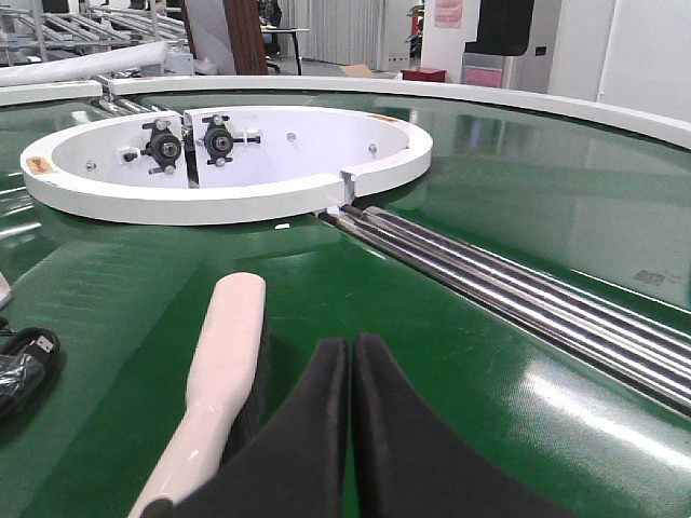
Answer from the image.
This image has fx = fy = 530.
1. Along the viewing direction, how far away is the surface at <71, 399>?
36 cm
2. I want to know how far the surface at <183, 164> is from the camera.
108 cm
3. Say how much deeper the broom at <221, 367> sits than the surface at <451, 493>.
24 cm
4. Between the broom at <221, 367> and the surface at <673, 307>, how far is it?
41 cm
5. So is the surface at <300, 175> further from the camera than 60 cm, would you say? (Y/N)
Y
6. What is the true 3D distance from the surface at <451, 493> to the surface at <183, 164>?
109 cm
